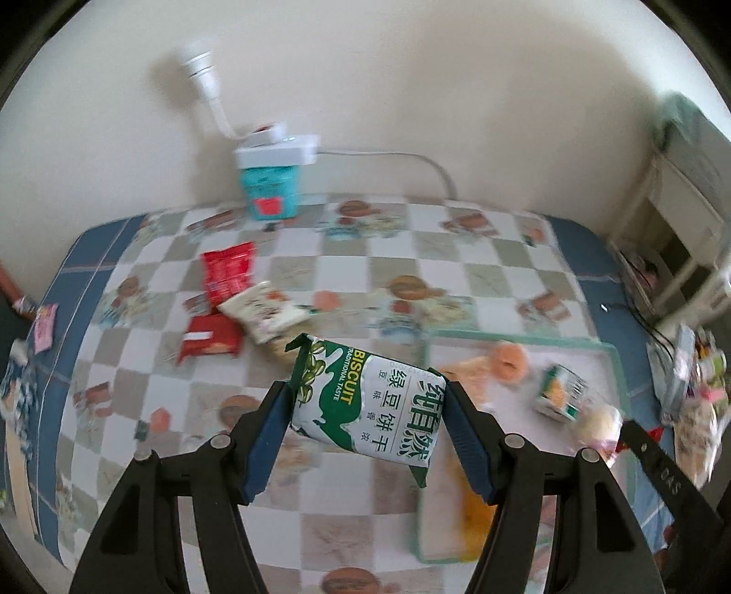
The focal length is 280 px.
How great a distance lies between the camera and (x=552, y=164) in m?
0.383

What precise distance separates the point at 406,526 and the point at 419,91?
527 millimetres

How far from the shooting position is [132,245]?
0.381 m

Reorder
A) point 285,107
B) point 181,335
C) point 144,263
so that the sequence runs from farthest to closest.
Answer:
point 144,263
point 285,107
point 181,335

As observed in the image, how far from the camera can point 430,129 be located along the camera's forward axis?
1.174 feet

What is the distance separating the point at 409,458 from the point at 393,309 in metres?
0.236

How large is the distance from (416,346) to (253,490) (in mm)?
257

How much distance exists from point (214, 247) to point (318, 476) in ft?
1.147

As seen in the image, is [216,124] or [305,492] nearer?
[305,492]

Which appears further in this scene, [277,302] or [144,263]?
[144,263]

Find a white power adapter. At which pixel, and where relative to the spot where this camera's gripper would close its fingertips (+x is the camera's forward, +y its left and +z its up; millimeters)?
(276,153), offset (194, 120, 254)

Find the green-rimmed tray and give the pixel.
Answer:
(521, 341)

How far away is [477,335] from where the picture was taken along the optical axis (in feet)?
0.930

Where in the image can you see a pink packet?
(44, 327)

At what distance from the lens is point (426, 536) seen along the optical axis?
0.634ft

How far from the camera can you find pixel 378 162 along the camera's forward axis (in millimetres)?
410

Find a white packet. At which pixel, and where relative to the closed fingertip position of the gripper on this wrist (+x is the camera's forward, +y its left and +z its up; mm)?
(261,311), offset (141, 104, 37)

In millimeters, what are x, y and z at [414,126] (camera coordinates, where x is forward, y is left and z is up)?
(355, -76, 286)

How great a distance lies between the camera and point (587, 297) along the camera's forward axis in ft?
1.181

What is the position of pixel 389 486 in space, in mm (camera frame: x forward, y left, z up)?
(223, -24, -159)

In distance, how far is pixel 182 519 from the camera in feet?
0.591
